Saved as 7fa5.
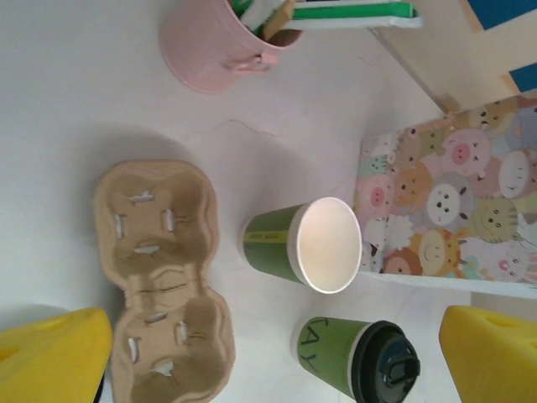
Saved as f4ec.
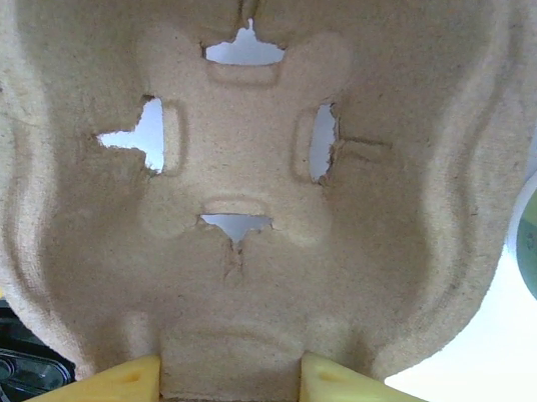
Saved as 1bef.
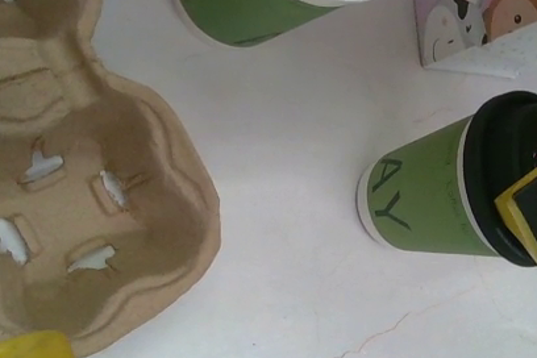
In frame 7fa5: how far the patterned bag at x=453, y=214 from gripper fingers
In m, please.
0.351
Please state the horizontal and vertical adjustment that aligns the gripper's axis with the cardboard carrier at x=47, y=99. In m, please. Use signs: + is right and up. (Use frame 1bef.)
[-0.110, 0.008]
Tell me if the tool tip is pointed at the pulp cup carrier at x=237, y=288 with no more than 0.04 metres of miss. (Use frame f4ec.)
yes
